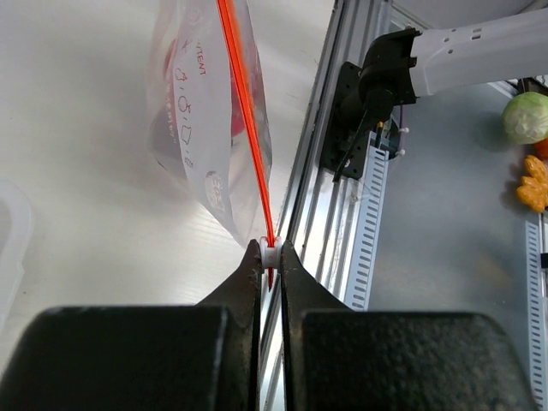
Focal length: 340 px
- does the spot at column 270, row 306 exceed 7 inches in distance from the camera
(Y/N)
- N
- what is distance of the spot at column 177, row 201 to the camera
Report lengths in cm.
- It's 39.3 centimetres away.
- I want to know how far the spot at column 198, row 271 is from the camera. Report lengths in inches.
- 15.1 inches.
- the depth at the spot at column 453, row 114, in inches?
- That's 24.9 inches.
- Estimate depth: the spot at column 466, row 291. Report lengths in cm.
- I'd estimate 53.5 centimetres.
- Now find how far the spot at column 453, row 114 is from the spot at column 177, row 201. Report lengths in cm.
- Roughly 54.1 centimetres in a straight line.
